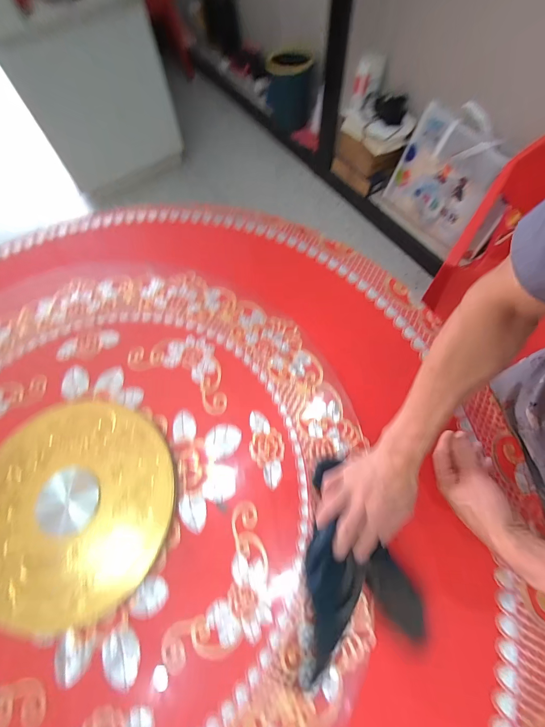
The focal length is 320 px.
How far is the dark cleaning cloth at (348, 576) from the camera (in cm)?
45.6
